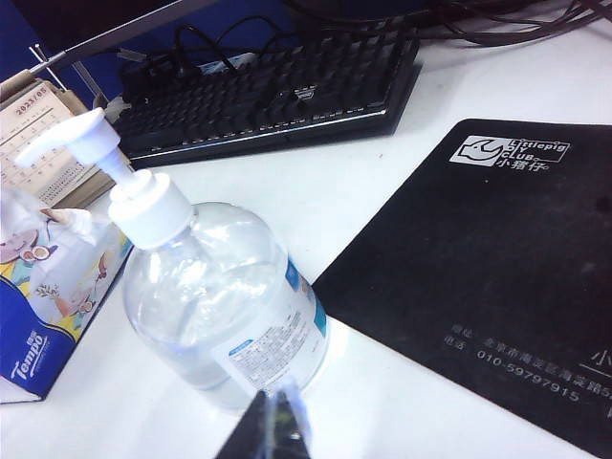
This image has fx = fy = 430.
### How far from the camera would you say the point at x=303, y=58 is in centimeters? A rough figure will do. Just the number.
47

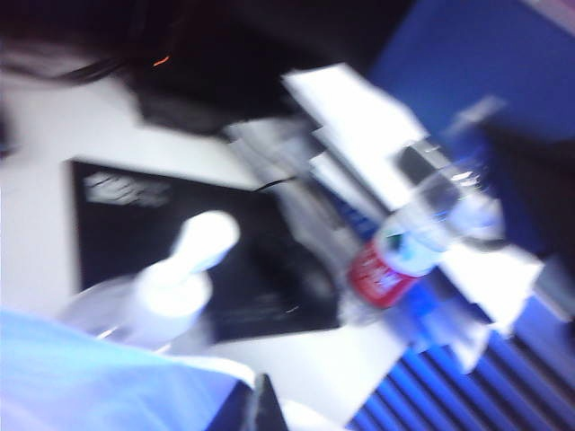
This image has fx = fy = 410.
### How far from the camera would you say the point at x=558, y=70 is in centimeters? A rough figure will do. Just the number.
54

